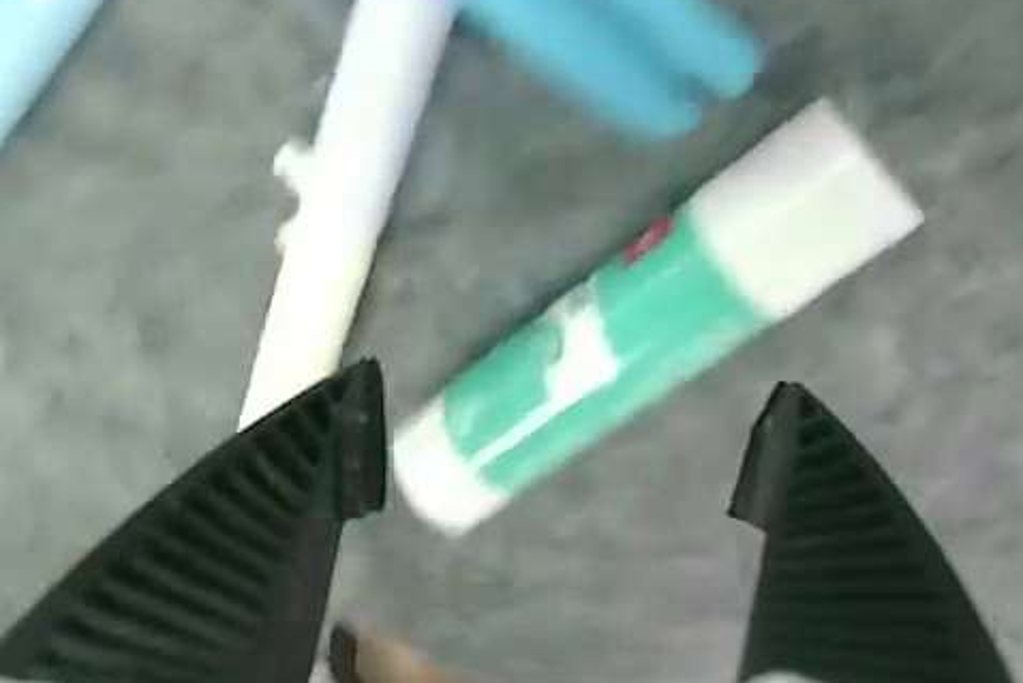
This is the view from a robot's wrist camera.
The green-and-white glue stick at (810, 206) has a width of 20 mm.
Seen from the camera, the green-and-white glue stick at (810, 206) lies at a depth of 126 mm.
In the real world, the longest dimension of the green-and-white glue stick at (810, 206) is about 89 mm.
